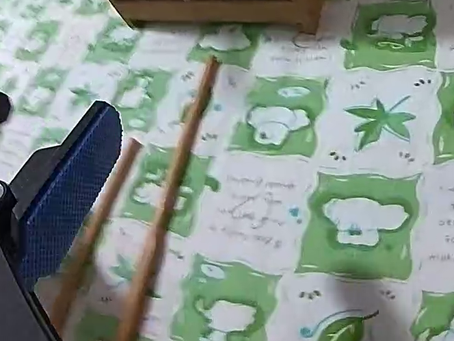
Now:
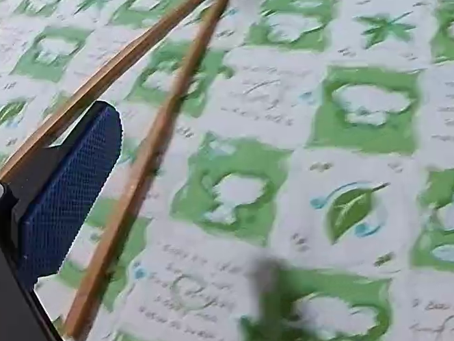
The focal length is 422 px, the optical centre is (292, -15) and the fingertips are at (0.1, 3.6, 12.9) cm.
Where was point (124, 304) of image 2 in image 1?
out of view
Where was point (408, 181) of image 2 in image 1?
[401, 308]
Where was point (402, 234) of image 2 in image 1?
out of view
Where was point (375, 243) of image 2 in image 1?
out of view
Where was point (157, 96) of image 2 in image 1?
[147, 211]
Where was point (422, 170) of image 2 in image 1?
[417, 295]
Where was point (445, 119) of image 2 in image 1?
[445, 235]
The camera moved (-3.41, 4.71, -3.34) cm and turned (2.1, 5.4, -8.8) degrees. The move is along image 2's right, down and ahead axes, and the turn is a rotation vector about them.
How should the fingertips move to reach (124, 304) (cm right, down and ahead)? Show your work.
Match in image 1: out of view, so can't triangulate
Depth by eye ≈ 11.4 cm
Right of the camera ≈ -6.2 cm
Down from the camera ≈ 11.9 cm
From the fingertips = (right, down, depth) - fingertips = (-6.2, 11.9, 11.4) - (0.1, 3.6, 12.9) = (-6.3, 8.3, -1.5) cm
Between the fingers? no
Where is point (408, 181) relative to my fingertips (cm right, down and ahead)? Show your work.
Match in image 1: (401, 308)
Lens distortion: too large to triangulate
Depth by eye ≈ 14.3 cm
Right of the camera ≈ 4.4 cm
Down from the camera ≈ 7.4 cm
From the fingertips = (right, down, depth) - fingertips = (4.4, 7.4, 14.3) - (0.1, 3.6, 12.9) = (4.3, 3.8, 1.4) cm
Between the fingers? no
